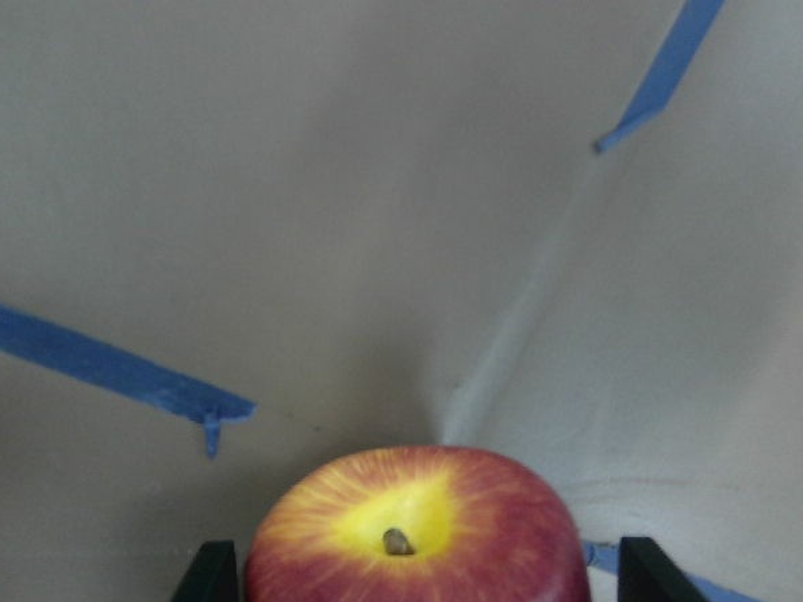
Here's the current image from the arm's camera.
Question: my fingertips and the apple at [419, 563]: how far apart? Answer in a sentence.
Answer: Right now, the apple at [419, 563] is 41mm from the gripper tips.

